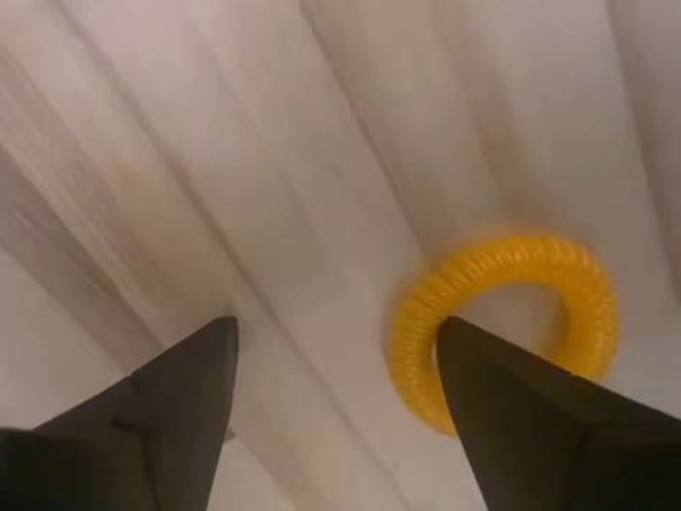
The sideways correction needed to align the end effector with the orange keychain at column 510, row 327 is 4.3 centimetres right.
